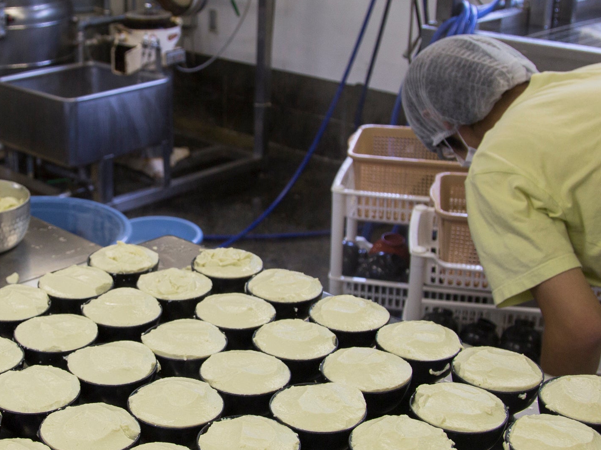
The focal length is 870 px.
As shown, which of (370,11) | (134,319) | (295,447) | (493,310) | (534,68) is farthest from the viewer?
(370,11)

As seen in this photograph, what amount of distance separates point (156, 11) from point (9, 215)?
7.76 feet

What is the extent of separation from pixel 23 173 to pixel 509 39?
2393 millimetres

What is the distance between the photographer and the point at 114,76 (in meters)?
4.02

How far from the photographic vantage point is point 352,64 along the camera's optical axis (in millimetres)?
4361

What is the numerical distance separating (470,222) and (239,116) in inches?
137

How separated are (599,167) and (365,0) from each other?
283cm

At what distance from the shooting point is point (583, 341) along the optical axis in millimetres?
1550

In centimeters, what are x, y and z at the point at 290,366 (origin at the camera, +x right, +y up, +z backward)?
(-2, -21, -130)

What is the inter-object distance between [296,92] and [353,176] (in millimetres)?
2141

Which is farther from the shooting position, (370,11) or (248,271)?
(370,11)

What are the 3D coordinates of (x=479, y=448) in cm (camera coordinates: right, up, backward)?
(22, -29, -117)

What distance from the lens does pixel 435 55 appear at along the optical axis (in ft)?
5.99

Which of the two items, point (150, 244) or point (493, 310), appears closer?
point (150, 244)

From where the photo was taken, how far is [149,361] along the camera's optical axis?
126 cm

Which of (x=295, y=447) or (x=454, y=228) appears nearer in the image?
(x=295, y=447)

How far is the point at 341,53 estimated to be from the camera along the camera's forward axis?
4.39 metres

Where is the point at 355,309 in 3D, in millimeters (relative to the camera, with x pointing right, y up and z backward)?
(86, -140, -1472)

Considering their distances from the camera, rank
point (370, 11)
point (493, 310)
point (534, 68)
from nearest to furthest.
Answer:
point (534, 68) → point (493, 310) → point (370, 11)

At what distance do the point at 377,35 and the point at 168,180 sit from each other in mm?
1158

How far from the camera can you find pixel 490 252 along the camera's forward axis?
1.60 m

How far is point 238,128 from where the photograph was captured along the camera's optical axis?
16.5 ft

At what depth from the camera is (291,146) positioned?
15.7 feet
